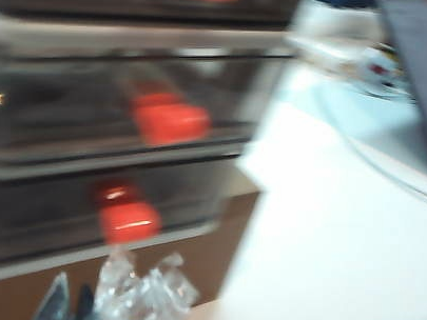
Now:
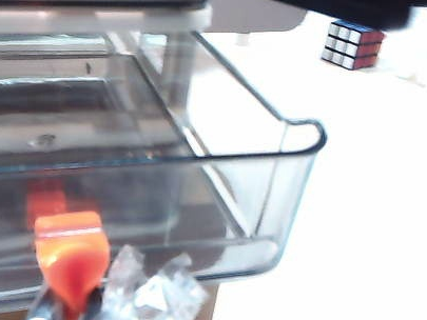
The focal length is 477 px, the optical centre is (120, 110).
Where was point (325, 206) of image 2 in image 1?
[269, 172]
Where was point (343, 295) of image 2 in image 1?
[307, 249]
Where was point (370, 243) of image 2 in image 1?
[312, 201]
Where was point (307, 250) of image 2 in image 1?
[268, 212]
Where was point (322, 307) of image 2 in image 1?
[296, 262]
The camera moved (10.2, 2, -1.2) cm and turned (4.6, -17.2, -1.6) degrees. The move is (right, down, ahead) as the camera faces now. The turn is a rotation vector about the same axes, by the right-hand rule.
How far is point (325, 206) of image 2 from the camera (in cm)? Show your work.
Same point in image 1: (269, 172)
Lens distortion: small
Corrected for the turn = (269, 172) rotated by (-4.6, 17.2, 1.6) degrees = (450, 232)
Parallax in x = 450 - 325 = 125 px
Pixels from centre = 450 - 120 = 330 px
Depth = (focal length * move right - pixels from centre * move ahead) / parallax = (477 * 10.2 - 330 * (-1.2)) / 125 = (4865.4 - (-396)) / 125 = 5261.4 / 125 = 42.1 cm
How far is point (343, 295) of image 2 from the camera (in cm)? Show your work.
Same point in image 1: (307, 249)
Lens distortion: small
Corrected for the turn = (307, 249) rotated by (-4.6, 17.2, 1.6) degrees = (505, 332)
Parallax in x = 505 - 343 = 162 px
Pixels from centre = 505 - 120 = 385 px
Depth = (focal length * move right - pixels from centre * move ahead) / parallax = (477 * 10.2 - 385 * (-1.2)) / 162 = (4865.4 - (-462)) / 162 = 5327.4 / 162 = 32.9 cm
